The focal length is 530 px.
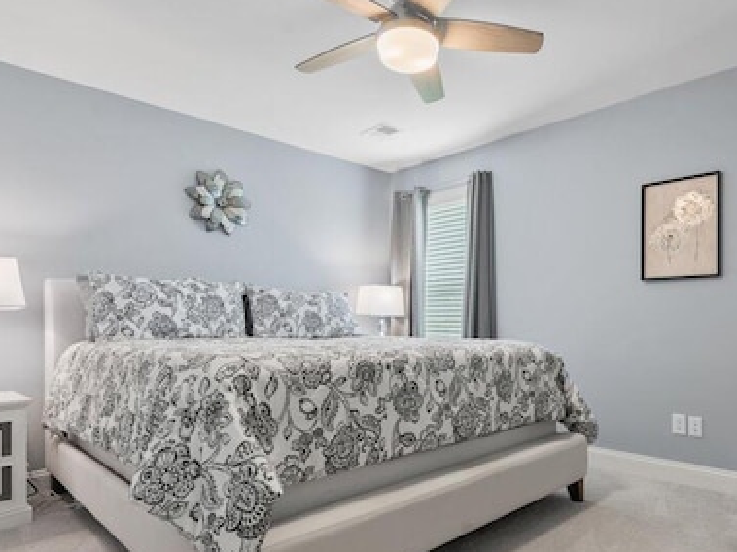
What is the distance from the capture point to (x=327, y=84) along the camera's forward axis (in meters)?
3.41

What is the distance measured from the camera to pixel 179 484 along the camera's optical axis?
160 cm

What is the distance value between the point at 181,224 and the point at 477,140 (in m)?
2.29

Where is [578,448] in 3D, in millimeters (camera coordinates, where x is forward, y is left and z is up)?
(2537, -1084, -888)

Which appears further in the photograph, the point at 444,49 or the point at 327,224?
the point at 327,224

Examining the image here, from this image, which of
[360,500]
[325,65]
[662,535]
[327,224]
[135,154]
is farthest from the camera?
[327,224]

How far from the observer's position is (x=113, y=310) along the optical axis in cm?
317

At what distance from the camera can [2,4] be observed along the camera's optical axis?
111 inches

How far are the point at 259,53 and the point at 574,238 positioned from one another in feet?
7.40

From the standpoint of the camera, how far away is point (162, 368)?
1946mm

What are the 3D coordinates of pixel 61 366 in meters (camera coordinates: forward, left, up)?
(3.12, 1.58, -0.49)

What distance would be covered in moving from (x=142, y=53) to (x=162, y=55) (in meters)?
0.09

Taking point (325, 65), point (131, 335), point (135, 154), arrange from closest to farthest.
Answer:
1. point (325, 65)
2. point (131, 335)
3. point (135, 154)

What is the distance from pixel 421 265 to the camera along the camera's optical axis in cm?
478

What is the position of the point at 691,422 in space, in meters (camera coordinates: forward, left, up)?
(2.78, -1.89, -0.86)

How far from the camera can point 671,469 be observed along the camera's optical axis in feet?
9.30

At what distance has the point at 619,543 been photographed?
2064 millimetres

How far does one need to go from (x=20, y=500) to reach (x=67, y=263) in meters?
1.38

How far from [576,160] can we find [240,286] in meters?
2.46

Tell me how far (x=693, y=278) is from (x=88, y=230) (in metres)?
3.67

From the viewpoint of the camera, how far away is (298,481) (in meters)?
1.66

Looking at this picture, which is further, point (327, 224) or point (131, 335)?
point (327, 224)

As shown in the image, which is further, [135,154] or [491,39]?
[135,154]
